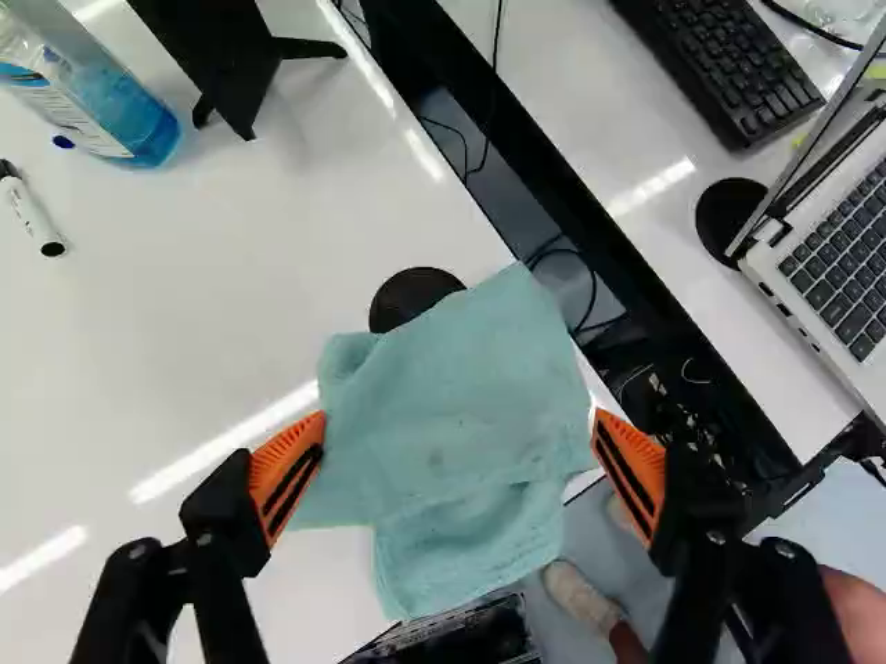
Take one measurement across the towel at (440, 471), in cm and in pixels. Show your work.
Real size ≈ 19.7 cm
Endpoints: (397, 326), (478, 597)
Size in the image = √((478 - 397)² + (597 - 326)²) = 283 px
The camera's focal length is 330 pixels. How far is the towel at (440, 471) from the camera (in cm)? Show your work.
Distance = focal length × real size / size in the image = 330 × 19.7 / 283 = 23.0 cm
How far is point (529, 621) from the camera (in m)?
0.961
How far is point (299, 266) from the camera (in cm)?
28.5
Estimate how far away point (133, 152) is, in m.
0.269
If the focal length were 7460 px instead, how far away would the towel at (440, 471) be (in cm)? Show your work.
Distance = focal length × real size / size in the image = 7460 × 19.7 / 283 = 519.3 cm
